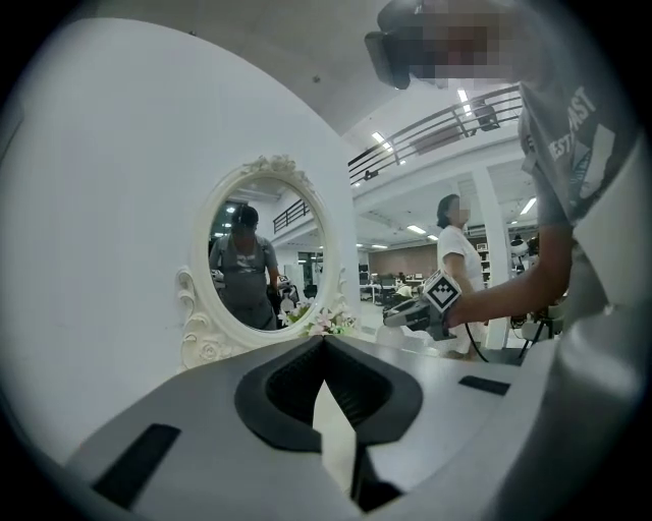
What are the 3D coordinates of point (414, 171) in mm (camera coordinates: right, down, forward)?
(1436, -1446, 2052)

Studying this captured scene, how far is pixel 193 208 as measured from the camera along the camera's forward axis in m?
0.35

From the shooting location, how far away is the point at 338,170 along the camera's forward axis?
804mm

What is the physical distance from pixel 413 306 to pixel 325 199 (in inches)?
21.94

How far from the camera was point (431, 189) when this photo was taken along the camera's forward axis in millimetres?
2215

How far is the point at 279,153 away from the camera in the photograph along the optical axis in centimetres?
51.9

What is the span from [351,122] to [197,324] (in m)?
5.08

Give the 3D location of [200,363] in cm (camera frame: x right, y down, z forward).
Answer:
(-34.1, 28.2, 30.7)

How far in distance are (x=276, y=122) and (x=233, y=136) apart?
0.767 feet

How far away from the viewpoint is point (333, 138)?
0.82 meters

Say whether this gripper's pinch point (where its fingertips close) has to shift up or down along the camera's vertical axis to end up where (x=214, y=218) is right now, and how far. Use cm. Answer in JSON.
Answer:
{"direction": "up", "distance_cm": 18.4}

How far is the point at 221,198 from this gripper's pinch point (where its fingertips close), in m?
0.50

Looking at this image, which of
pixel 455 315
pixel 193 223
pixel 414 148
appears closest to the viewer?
pixel 455 315

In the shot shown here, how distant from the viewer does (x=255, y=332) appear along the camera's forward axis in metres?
0.44

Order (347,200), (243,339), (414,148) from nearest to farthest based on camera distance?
(243,339)
(347,200)
(414,148)

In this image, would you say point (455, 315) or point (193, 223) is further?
point (193, 223)

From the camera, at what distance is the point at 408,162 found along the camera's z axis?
82.66 inches

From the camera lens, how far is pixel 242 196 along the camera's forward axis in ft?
1.56

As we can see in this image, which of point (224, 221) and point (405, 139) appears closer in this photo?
point (224, 221)

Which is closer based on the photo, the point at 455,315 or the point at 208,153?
the point at 455,315

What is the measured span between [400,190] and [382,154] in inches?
44.69

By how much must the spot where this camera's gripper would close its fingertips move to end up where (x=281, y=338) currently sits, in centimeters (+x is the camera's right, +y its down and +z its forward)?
(-15.5, 21.3, 38.0)

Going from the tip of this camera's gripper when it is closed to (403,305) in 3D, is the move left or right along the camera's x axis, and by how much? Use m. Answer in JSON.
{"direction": "right", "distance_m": 0.211}

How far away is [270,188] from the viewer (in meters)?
0.54

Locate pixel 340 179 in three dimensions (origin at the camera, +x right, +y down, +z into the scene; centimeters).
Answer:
(9.3, -46.4, 80.5)

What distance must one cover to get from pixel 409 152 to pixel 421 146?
10.05 inches

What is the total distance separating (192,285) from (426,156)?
2982 mm
